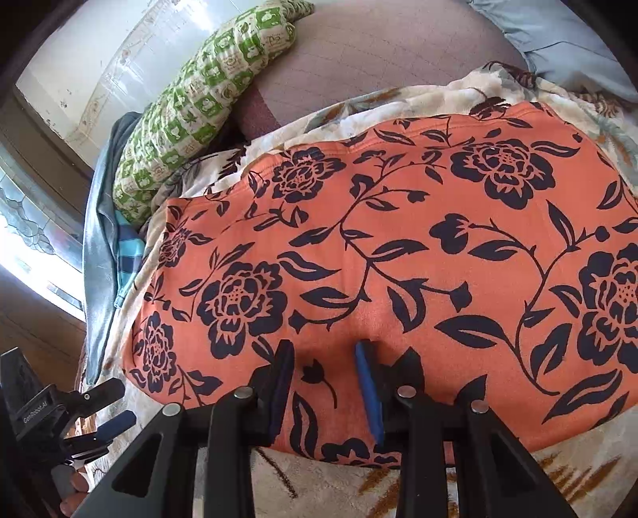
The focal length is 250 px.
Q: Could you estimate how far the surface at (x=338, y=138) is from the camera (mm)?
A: Looks like 260 mm.
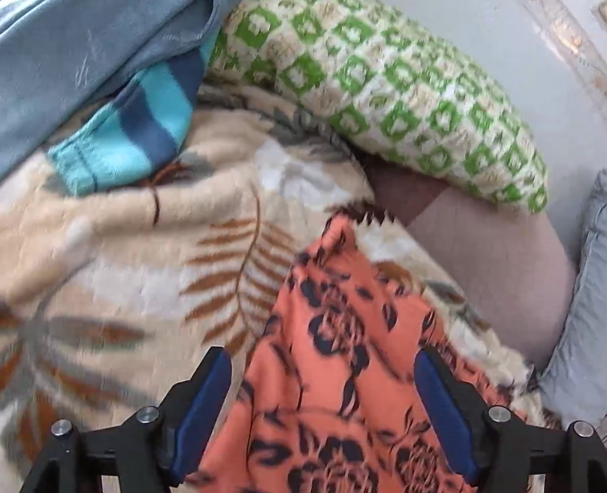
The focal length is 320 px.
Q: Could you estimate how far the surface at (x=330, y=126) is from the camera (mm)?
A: Looks like 363 mm.
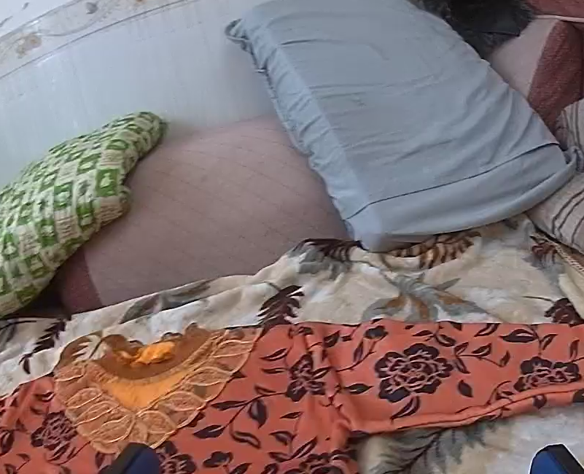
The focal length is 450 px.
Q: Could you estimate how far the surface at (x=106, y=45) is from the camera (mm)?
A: Looks like 852 mm.
